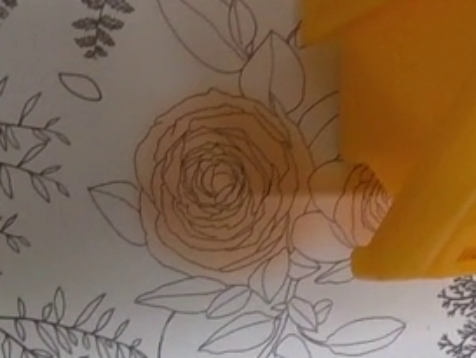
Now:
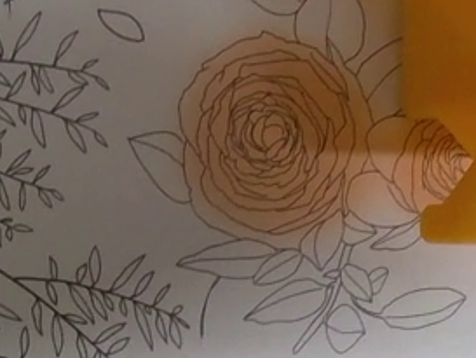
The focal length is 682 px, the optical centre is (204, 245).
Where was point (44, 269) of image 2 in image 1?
[13, 309]
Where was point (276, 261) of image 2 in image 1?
[227, 296]
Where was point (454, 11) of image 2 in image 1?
[377, 71]
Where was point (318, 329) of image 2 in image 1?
[267, 357]
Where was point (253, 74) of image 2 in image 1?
[202, 127]
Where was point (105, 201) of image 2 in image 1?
[68, 246]
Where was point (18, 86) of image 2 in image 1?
out of view
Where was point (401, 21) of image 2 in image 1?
[338, 75]
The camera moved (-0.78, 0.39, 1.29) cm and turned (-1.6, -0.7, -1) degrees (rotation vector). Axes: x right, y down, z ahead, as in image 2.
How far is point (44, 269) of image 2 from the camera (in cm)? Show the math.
Match in image 1: (13, 309)
Lens distortion: small
With the camera's turn undone = (13, 309) rotated by (1.6, 0.7, 1) degrees = (21, 286)
Parallax in x = 21 - 44 = -23 px
Pixels from centre = 21 - 204 = -183 px
Depth = (focal length * move right - pixels from centre * move ahead) / parallax = (682 * (-0.78) - (-183) * 1.29) / (-23) = (-531.96 - (-236.07)) / (-23) = -295.89 / (-23) = 12.9 cm
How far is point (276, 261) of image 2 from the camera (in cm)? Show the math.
Match in image 1: (227, 296)
Lens distortion: small
With the camera's turn undone = (227, 296) rotated by (1.6, 0.7, 1) degrees = (235, 277)
Parallax in x = 235 - 276 = -41 px
Pixels from centre = 235 - 204 = 31 px
Depth = (focal length * move right - pixels from centre * move ahead) / parallax = (682 * (-0.78) - 31 * 1.29) / (-41) = (-531.96 - 39.99) / (-41) = -571.95 / (-41) = 14.0 cm
